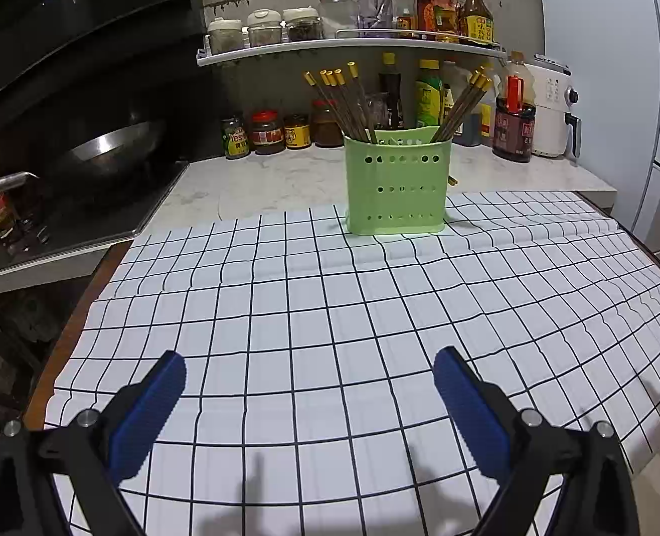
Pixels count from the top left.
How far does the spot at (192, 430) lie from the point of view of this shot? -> 20.4 centimetres.
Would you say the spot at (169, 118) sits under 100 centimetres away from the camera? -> Yes.
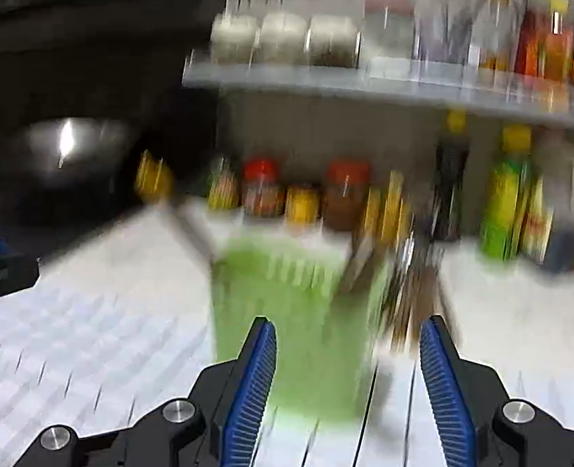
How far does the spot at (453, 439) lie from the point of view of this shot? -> 7.7 centimetres.
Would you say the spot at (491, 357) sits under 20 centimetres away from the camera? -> No.
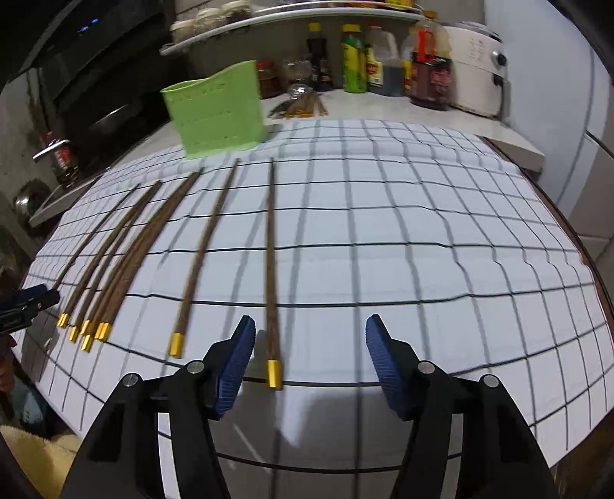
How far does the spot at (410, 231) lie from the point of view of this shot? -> 16.9 centimetres.
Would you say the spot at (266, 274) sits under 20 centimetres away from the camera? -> Yes.
